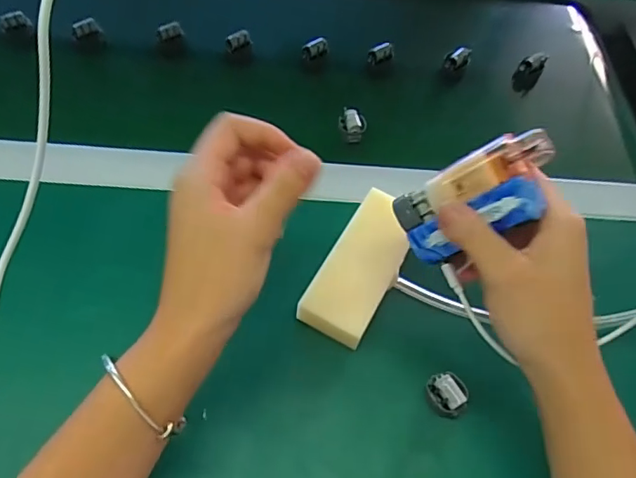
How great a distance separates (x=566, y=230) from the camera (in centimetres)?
28.9

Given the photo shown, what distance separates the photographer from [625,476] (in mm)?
268

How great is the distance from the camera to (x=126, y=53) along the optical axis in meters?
0.544

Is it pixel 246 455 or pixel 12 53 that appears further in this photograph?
pixel 12 53

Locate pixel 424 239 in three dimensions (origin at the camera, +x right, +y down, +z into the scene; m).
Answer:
(0.066, 0.000, 0.321)

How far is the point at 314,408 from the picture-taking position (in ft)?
1.168

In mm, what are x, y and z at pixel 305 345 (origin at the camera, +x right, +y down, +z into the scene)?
(-10, 78, 381)

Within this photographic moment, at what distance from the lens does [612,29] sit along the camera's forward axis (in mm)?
687

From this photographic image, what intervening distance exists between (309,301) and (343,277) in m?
0.031

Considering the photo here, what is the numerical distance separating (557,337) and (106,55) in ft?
1.646

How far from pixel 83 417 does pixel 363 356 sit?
0.628 feet

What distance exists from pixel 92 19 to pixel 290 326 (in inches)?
14.94

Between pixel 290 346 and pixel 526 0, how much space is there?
1.846 ft

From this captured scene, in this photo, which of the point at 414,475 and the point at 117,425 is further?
the point at 414,475

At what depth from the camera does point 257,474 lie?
0.329 meters

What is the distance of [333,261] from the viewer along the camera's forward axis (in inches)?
15.17

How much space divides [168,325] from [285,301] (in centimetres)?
13.9

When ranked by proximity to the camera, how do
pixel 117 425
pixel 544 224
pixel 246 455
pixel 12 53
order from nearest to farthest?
1. pixel 117 425
2. pixel 544 224
3. pixel 246 455
4. pixel 12 53

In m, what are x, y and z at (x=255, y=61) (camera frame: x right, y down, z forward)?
(-0.068, -0.191, 0.559)

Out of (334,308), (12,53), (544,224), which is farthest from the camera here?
(12,53)

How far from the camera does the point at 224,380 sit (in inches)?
14.15

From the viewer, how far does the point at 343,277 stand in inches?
14.97
